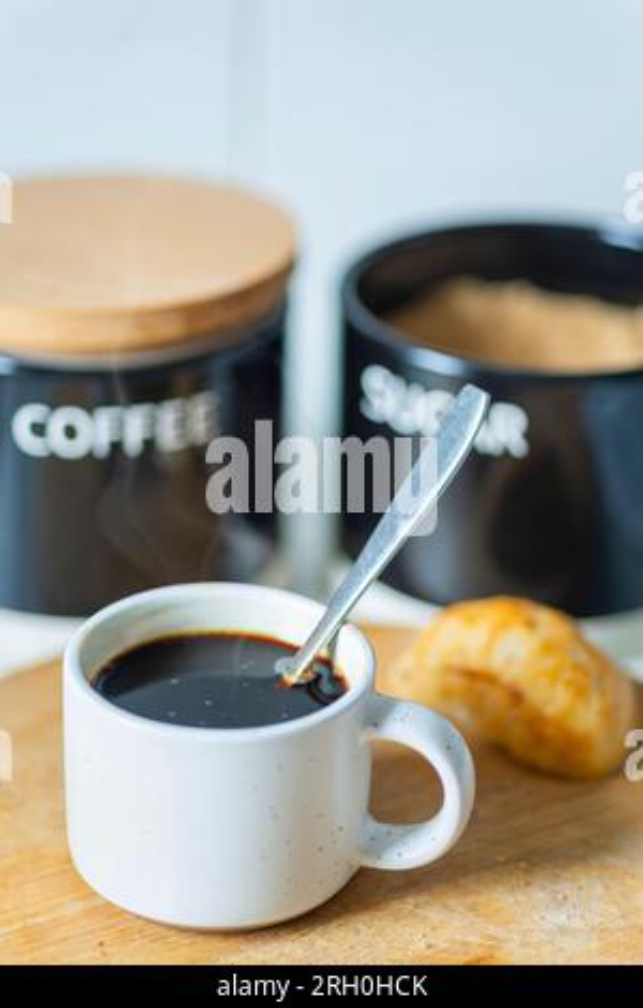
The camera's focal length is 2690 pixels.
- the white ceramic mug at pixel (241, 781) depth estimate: 70 centimetres
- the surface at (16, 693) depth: 83 centimetres
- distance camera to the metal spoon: 73 centimetres
